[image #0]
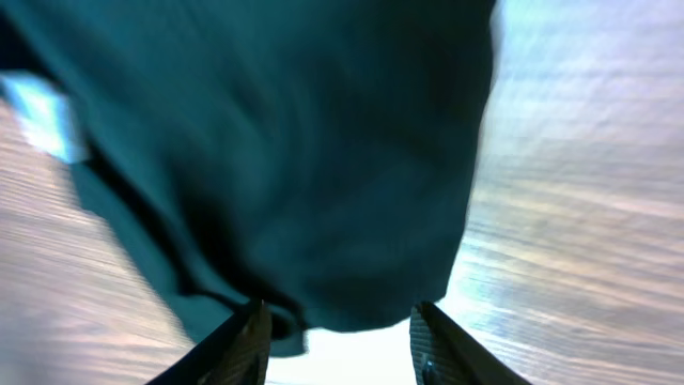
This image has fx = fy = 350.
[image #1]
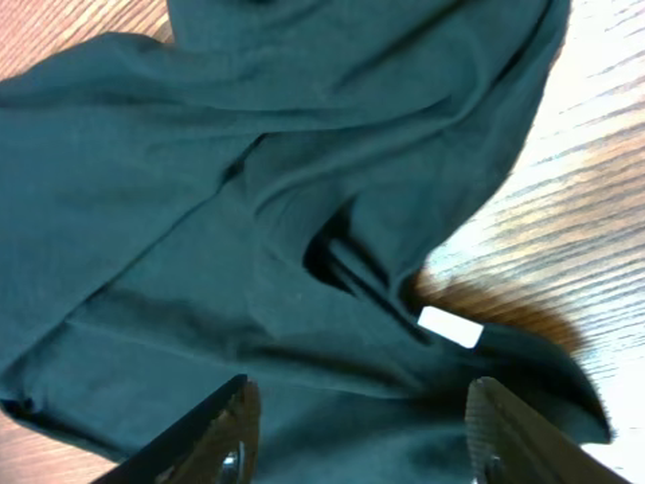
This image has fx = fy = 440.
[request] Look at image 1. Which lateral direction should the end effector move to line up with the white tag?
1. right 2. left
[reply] 1
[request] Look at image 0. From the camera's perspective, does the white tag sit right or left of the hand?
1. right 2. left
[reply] 2
